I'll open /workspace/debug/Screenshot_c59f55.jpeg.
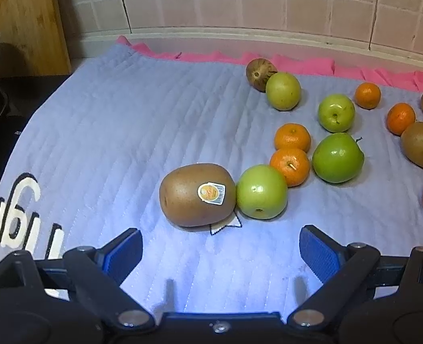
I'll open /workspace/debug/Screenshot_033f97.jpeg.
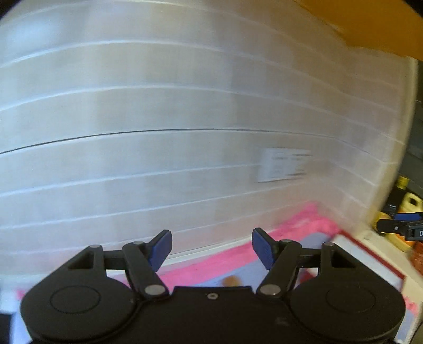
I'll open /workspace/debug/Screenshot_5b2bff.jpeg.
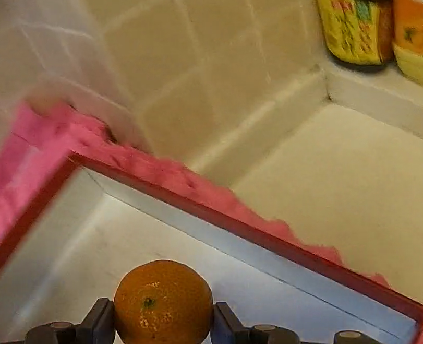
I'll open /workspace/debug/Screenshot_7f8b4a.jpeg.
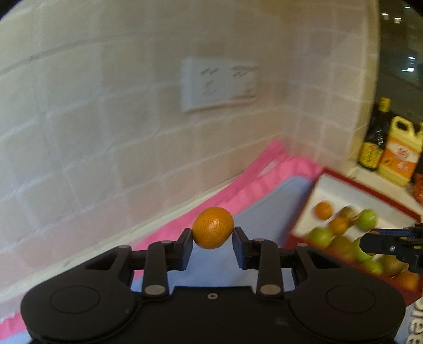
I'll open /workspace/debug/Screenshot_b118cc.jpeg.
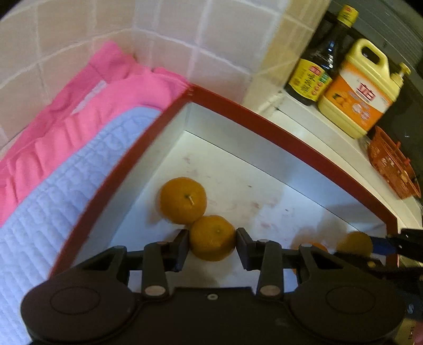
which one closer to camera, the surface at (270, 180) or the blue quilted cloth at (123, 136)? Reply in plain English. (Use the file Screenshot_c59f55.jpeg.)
It looks like the surface at (270, 180) is nearer.
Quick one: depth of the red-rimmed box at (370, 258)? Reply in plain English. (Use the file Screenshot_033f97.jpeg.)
Its depth is about 43.4 cm.
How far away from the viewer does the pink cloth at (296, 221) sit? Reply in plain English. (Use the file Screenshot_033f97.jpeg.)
The depth is 63.0 cm.
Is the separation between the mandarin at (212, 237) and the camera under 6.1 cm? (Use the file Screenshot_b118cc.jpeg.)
no
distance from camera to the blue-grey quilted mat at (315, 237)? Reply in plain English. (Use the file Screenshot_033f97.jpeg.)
58.7 cm or so.
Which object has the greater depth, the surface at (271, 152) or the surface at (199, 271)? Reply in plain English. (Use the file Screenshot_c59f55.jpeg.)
The more distant is the surface at (271, 152).
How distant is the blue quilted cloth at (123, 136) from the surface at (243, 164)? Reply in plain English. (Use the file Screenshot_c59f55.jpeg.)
Somewhere around 13.5 cm.
